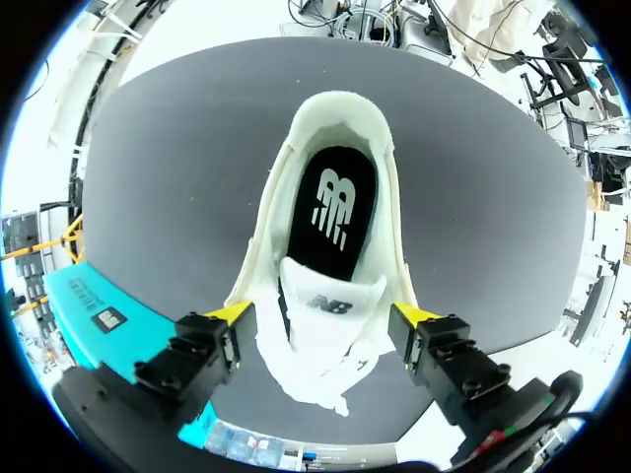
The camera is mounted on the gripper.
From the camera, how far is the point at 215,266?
Roughly 21.2 centimetres.

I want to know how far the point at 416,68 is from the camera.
Roughly 17.3 centimetres.

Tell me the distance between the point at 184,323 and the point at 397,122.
Roughly 23.4 centimetres.

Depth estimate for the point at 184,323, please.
Roughly 6.7 centimetres.

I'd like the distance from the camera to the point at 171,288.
Roughly 22.1 centimetres.

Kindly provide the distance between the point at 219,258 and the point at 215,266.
Roughly 1.2 centimetres.

